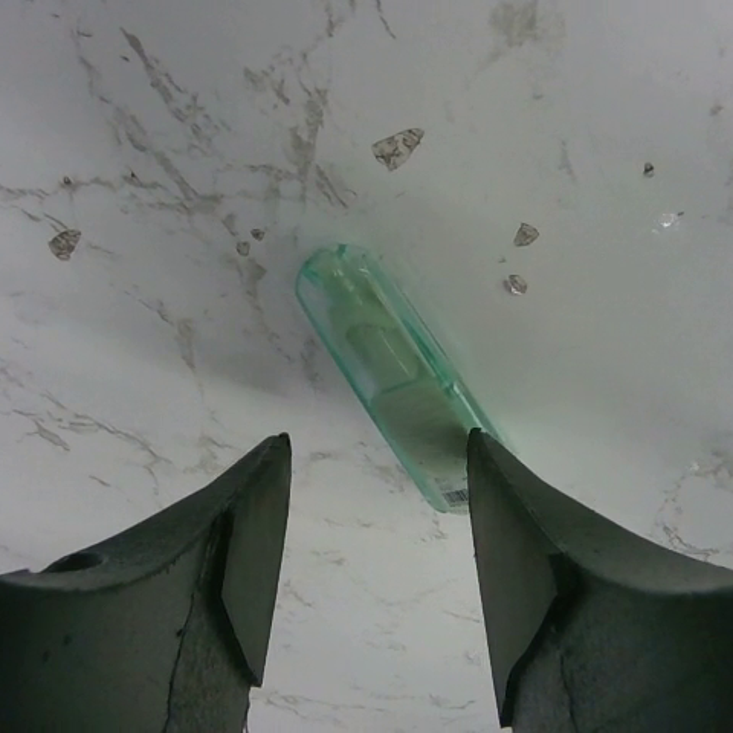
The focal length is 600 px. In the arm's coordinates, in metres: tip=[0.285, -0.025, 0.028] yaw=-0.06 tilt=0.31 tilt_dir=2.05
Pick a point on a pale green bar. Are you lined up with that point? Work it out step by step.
Pale green bar: at (388, 367)
Going straight down, the gripper lands at: (381, 430)
Gap right in the image ≈ 0.002 m
Gap up in the image ≈ 0.019 m
Image right, in the arm's axes = (cos(yaw), sin(yaw)) = (cos(-0.06), sin(-0.06)) = (0.998, -0.060)
Image up, in the arm's axes = (-sin(yaw), cos(yaw)) = (0.060, 0.998)
Move = gap right * image right + gap up * image up = 0.002 * (0.998, -0.060) + 0.019 * (0.060, 0.998) = (0.003, 0.019) m
New position = tip + move = (0.285, -0.025) + (0.003, 0.019) = (0.288, -0.006) m
Length of the move = sqrt(0.003^2 + 0.019^2) = 0.019 m
Lined up (within 0.02 m)? 0.019 < 0.02, so yes
